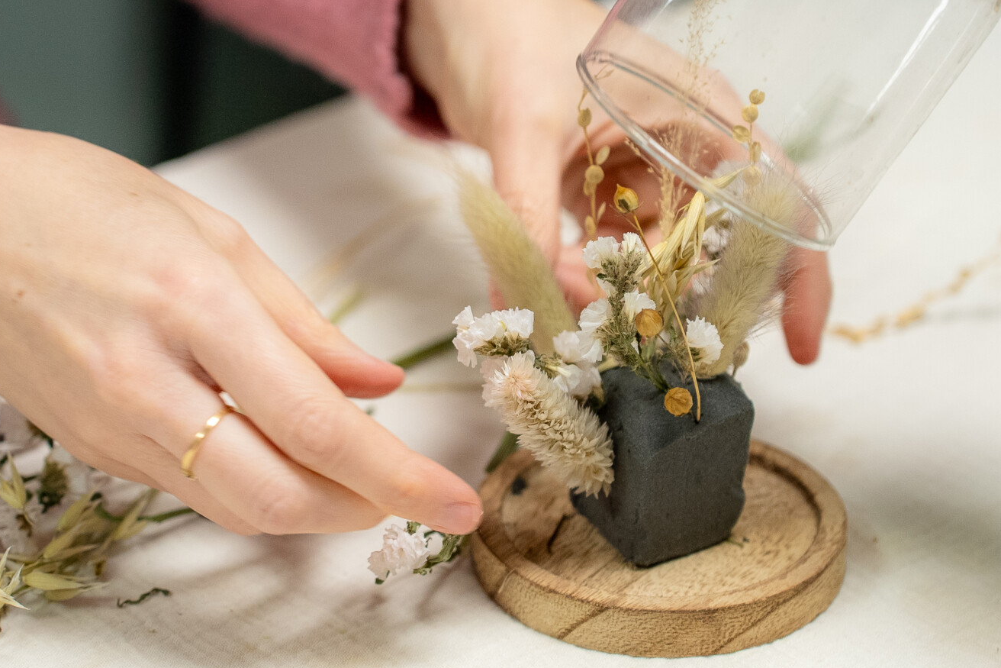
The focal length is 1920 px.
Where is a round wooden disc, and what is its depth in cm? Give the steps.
Pixel: (676, 589)
Endpoints: (477, 566), (844, 563)
Size in the image = √((844 − 477)² + (566 − 563)²) = 367 px
Physical size ≈ 9.3 cm
Distance = focal length × physical size ÷ size in the image = 1920 × 9.3 ÷ 367 = 48.7 cm
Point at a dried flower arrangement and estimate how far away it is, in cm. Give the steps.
Pixel: (638, 343)
Endpoints: (619, 550), (748, 95)
Size in the image = √((748 − 619)² + (550 − 95)²) = 473 px
Physical size ≈ 12.0 cm
Distance = focal length × physical size ÷ size in the image = 1920 × 12.0 ÷ 473 = 48.7 cm
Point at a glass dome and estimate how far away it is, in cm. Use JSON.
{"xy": [802, 11], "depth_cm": 47.8}
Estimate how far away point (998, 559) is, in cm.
51.5
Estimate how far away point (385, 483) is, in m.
0.453
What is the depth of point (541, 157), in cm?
56.5
